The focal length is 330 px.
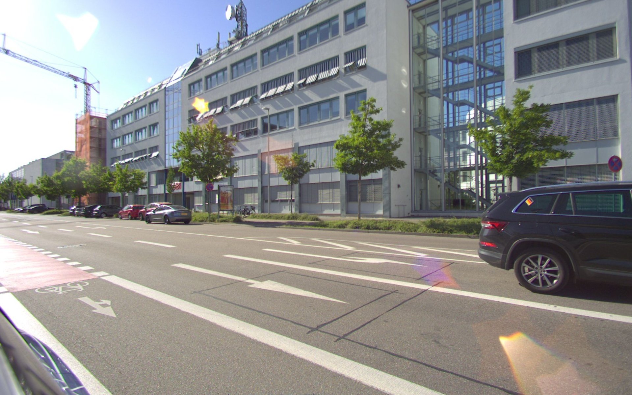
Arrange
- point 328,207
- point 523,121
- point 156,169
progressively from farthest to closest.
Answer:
point 156,169 > point 328,207 > point 523,121

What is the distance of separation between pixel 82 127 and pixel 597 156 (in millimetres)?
83756

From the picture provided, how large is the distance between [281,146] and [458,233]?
21753mm

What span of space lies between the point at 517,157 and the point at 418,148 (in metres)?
14.1

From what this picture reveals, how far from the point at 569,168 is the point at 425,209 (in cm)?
1330

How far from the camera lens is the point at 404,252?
901 cm

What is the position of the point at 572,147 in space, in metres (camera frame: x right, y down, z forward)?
(14.54, -2.65, 18.24)

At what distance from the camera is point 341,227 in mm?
18377

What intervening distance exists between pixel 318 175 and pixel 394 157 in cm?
1415

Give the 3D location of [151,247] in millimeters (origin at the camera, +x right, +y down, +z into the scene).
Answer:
(-5498, 1719, 11344)

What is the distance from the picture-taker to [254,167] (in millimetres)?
35689

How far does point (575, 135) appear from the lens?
20317 millimetres

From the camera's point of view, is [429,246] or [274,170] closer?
[429,246]

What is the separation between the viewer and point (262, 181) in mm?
34862

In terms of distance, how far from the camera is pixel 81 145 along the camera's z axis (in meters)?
70.5

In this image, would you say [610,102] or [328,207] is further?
[328,207]

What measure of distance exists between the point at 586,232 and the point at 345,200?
23235 mm

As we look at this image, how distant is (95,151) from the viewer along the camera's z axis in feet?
224

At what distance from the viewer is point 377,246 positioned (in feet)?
34.5

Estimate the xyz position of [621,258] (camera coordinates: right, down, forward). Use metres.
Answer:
(4.20, 0.82, 4.44)

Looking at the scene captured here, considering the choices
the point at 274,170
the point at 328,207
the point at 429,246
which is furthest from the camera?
the point at 274,170

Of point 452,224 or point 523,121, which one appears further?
point 452,224

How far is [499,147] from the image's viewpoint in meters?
16.8
